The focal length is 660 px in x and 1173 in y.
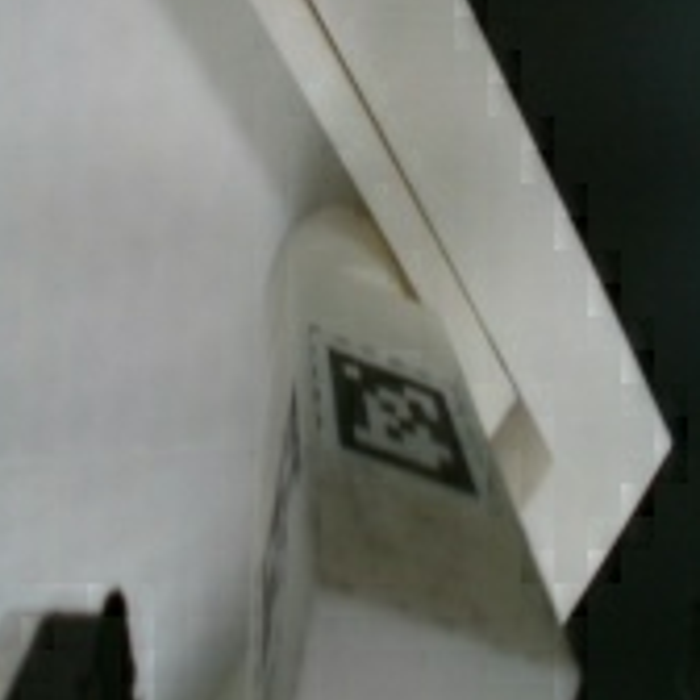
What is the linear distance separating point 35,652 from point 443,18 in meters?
0.086

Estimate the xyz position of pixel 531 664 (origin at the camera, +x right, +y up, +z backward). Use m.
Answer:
(0.019, -0.019, -0.070)

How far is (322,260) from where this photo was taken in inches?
5.14

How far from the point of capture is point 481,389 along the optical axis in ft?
0.446

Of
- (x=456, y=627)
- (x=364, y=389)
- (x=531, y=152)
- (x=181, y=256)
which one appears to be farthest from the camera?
(x=181, y=256)

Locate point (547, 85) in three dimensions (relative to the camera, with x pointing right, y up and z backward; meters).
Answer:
(0.046, 0.035, -0.152)

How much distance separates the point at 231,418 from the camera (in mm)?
158

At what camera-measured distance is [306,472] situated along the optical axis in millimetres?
79

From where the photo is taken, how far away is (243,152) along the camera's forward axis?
14.5 cm

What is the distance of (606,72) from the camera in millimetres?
153

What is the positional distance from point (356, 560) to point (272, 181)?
0.281 feet

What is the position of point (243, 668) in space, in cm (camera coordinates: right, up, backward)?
(-2.7, -4.6, -17.0)

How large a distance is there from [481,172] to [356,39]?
0.093ft

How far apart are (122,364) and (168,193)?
25 mm

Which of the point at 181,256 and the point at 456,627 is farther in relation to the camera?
the point at 181,256

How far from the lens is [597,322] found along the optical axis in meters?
0.135

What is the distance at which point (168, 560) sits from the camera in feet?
0.536

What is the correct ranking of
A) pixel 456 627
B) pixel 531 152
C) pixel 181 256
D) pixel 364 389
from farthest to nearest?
pixel 181 256, pixel 531 152, pixel 364 389, pixel 456 627

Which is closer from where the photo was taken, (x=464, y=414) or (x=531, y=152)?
(x=464, y=414)

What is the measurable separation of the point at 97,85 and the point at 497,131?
0.083 metres

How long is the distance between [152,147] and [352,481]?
0.082m

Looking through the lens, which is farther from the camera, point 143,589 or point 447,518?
point 143,589

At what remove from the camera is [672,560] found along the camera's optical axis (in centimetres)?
18.4
